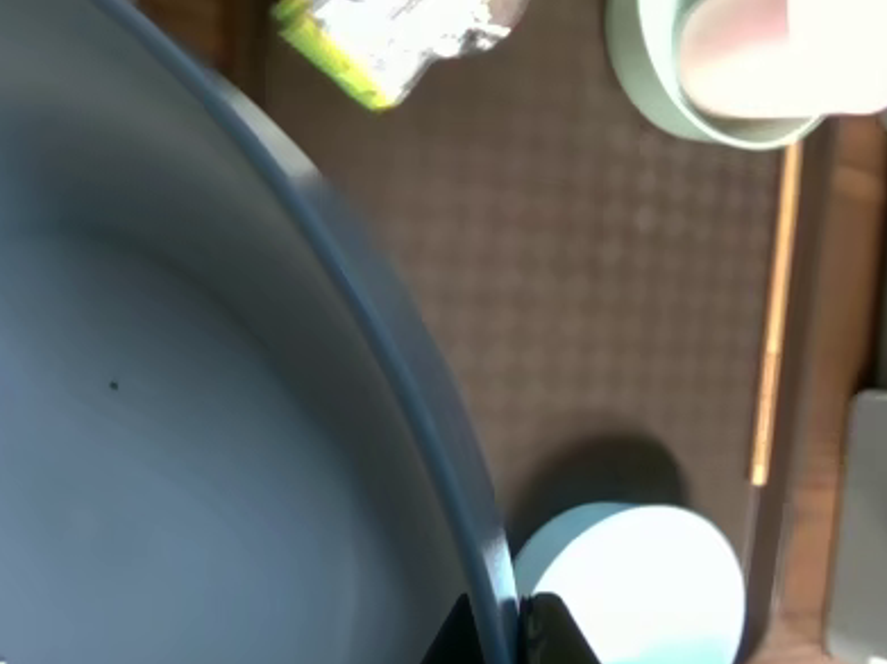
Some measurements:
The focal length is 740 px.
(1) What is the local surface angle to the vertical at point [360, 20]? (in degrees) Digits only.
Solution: 71
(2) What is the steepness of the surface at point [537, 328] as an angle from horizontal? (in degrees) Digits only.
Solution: 0
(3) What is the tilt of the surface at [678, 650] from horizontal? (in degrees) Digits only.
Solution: 60
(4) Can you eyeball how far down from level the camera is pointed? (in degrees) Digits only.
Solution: 70
